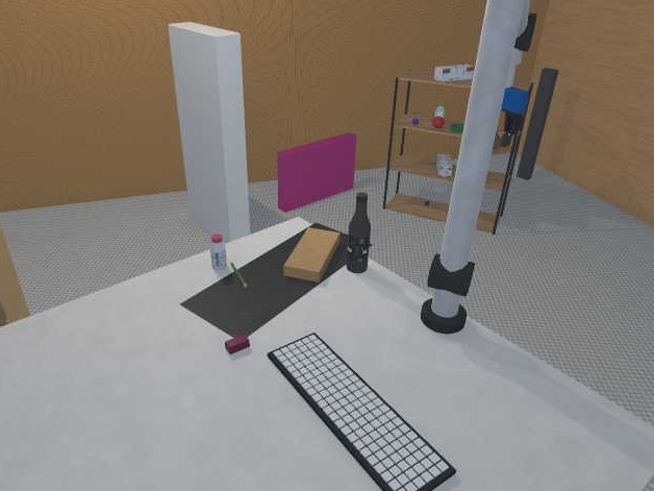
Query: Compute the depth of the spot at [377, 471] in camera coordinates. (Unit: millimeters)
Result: Close to 897 millimetres.
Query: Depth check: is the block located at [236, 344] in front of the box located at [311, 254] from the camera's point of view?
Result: yes
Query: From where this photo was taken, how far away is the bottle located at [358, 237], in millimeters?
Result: Looks like 1388 millimetres.
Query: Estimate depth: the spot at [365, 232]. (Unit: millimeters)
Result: The depth is 1385 millimetres.
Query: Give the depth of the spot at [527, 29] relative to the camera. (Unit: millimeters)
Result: Looks like 1171 millimetres.
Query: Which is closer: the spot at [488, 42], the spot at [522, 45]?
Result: The spot at [488, 42] is closer to the camera.
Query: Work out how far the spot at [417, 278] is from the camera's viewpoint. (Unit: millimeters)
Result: It's about 2770 millimetres away.
